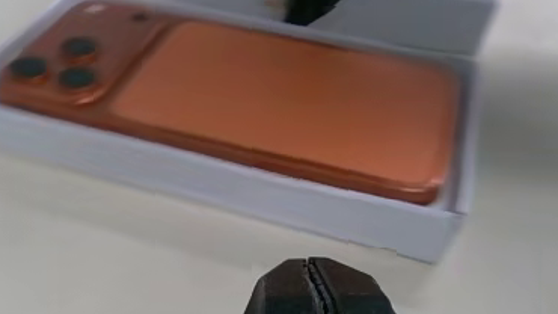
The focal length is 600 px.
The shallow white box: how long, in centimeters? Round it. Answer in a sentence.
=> Measured end to end, the shallow white box is approximately 17 cm.
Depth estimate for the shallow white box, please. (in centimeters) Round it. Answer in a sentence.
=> The camera sees the shallow white box at a depth of 19 cm.
